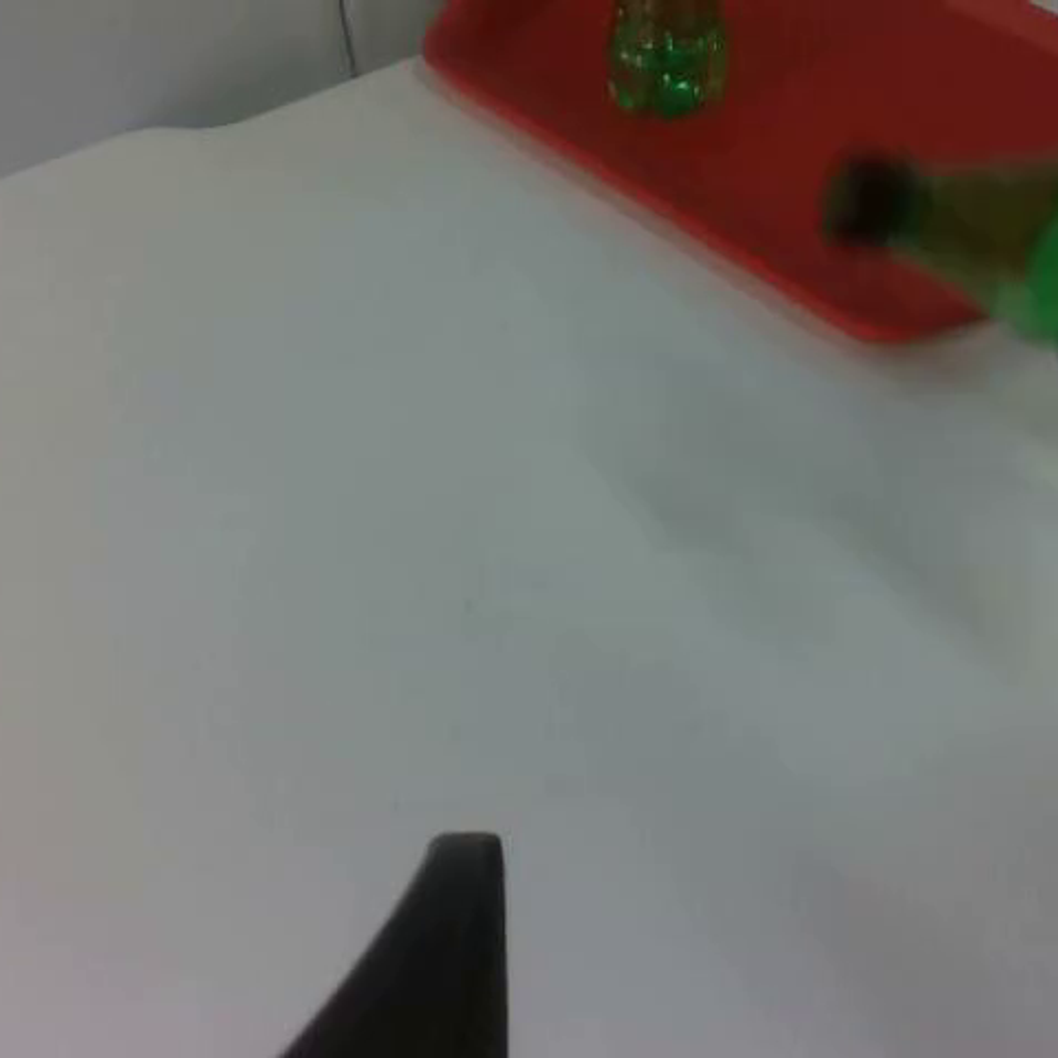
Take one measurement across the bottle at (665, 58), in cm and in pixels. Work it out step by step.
Real size ~ 5.9 cm
Edges: (609, 58), (726, 58)
Apparent size = 726 - 609 = 117 px
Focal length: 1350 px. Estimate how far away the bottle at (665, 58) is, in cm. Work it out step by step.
Depth = focal length * real size / apparent size = 1350 * 5.9 / 117 = 68.1 cm
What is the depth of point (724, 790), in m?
0.444
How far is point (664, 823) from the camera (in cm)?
43.7
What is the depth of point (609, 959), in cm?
40.9
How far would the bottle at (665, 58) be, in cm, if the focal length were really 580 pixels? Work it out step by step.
Depth = focal length * real size / apparent size = 580 * 5.9 / 117 = 29.2 cm
